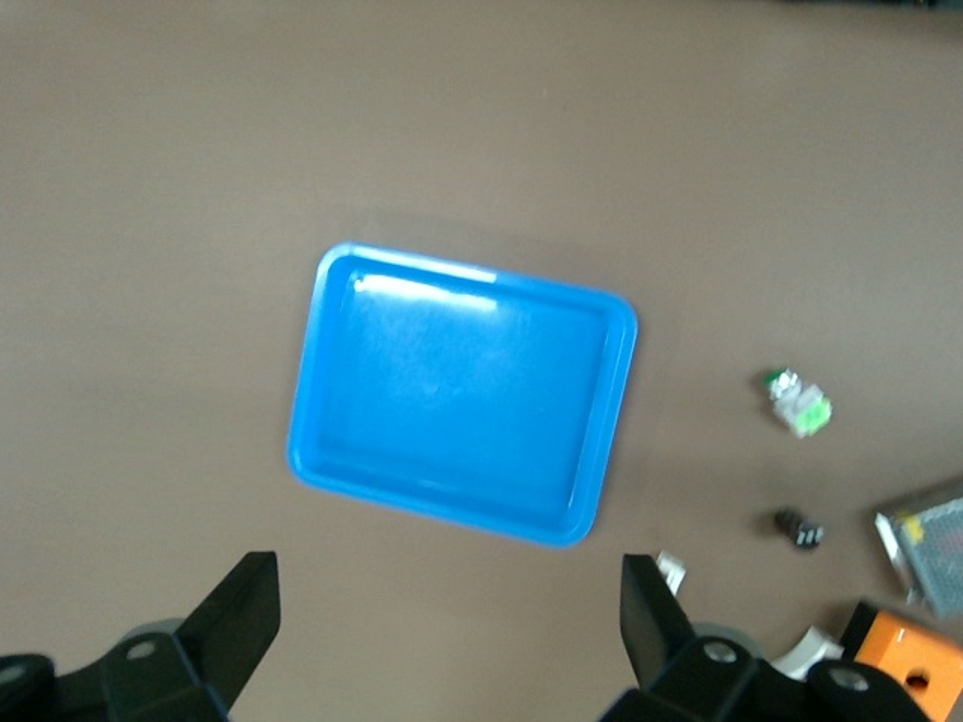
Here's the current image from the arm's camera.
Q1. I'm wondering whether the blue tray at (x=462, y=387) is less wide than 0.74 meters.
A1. Yep

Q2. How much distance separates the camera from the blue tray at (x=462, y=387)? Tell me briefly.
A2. The distance from the camera to the blue tray at (x=462, y=387) is 62.6 centimeters.

